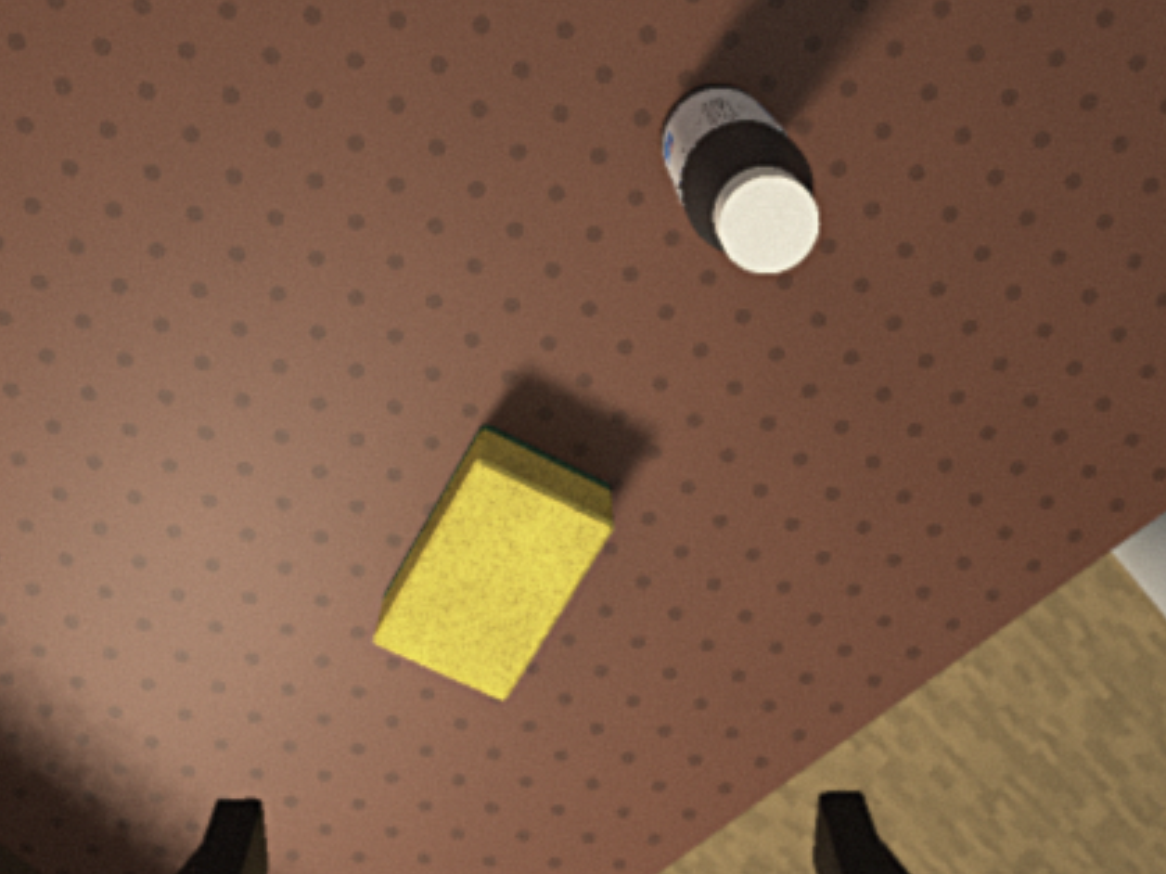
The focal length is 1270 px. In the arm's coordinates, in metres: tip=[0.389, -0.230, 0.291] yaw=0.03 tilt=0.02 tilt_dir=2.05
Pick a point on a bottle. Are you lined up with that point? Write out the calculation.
Bottle: at (741, 179)
Spot straight below the gripper: (549, 168)
Gap right in the picture ≈ 0.058 m
Gap up in the picture ≈ 0.025 m
Picture right, in the arm's axes = (cos(yaw), sin(yaw)) = (cos(0.03), sin(0.03)) = (1.000, 0.030)
Picture up, in the arm's axes = (-sin(yaw), cos(yaw)) = (-0.030, 1.000)
Move = gap right × picture right + gap up × picture up = 0.058 × (1.000, 0.030) + 0.025 × (-0.030, 1.000) = (0.057, 0.027) m
Goal = tip + move = (0.389, -0.230) + (0.057, 0.027) = (0.446, -0.203) m
Distance to move = √(0.057² + 0.027²) = 0.063 m
Lined up (within 0.02 m)? 0.063 ≥ 0.02, so no
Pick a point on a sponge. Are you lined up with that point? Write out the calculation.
Sponge: at (493, 563)
Spot straight below the gripper: (549, 168)
Gap right in the picture ≈ -0.024 m
Gap up in the picture ≈ -0.159 m
Picture right, in the arm's axes = (cos(yaw), sin(yaw)) = (cos(0.03), sin(0.03)) = (1.000, 0.030)
Picture up, in the arm's axes = (-sin(yaw), cos(yaw)) = (-0.030, 1.000)
Move = gap right × picture right + gap up × picture up = -0.024 × (1.000, 0.030) + (-0.159) × (-0.030, 1.000) = (-0.019, -0.160) m
Goal = tip + move = (0.389, -0.230) + (-0.019, -0.160) = (0.370, -0.390) m
Distance to move = √((-0.019)² + (-0.160)²) = 0.161 m
Lined up (within 0.02 m)? 0.161 ≥ 0.02, so no
